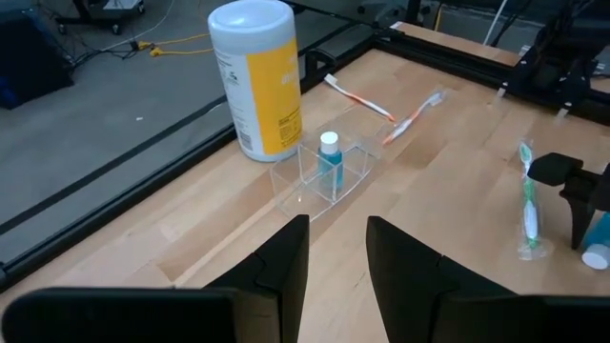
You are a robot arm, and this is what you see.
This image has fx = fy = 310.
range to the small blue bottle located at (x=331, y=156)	40.7 centimeters
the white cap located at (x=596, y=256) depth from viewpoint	35.7 centimeters
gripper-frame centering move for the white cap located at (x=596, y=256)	32.6 centimeters to the right; 15.7 centimeters down
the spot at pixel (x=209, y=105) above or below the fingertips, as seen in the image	above
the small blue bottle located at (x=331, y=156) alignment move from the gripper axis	1.9 centimeters to the right; 6.1 centimeters down
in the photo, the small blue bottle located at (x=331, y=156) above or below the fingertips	above
